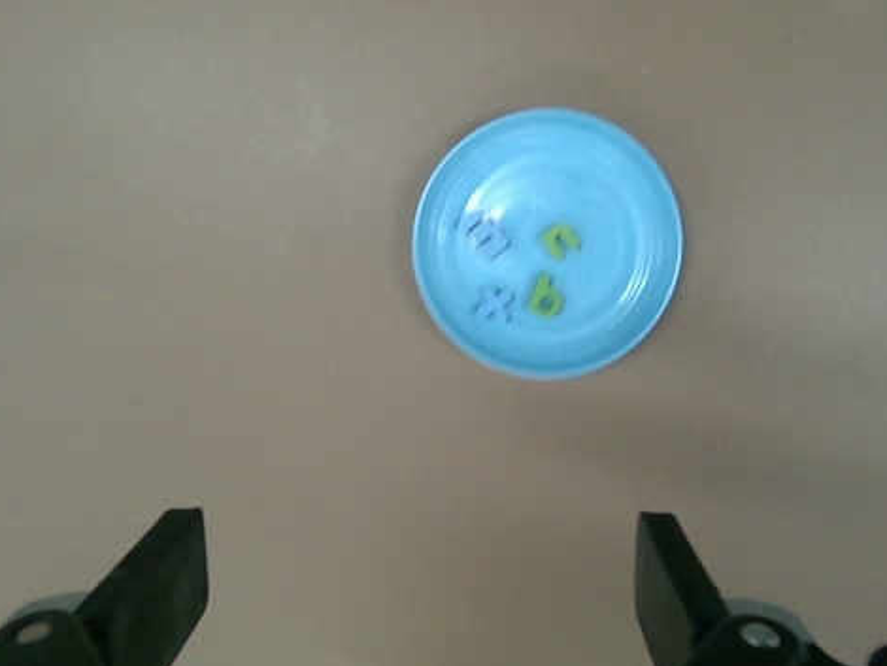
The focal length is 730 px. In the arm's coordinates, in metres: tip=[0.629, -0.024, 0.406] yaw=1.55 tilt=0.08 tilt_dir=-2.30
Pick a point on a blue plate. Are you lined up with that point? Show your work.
Blue plate: at (612, 155)
Spot straight below the gripper: (486, 340)
Offset right in the image: about 0.096 m
Offset up in the image: about 0.139 m
Image right, in the arm's axes = (cos(yaw), sin(yaw)) = (cos(1.55), sin(1.55)) = (0.021, 1.000)
Image up, in the arm's axes = (-sin(yaw), cos(yaw)) = (-1.000, 0.021)
Move = offset right * image right + offset up * image up = 0.096 * (0.021, 1.000) + 0.139 * (-1.000, 0.021) = (-0.137, 0.099) m
Goal = tip + move = (0.629, -0.024) + (-0.137, 0.099) = (0.492, 0.075) m
Length of the move = sqrt((-0.137)^2 + 0.099^2) = 0.169 m
Lined up (within 0.02 m)? 0.169 >= 0.02, so no
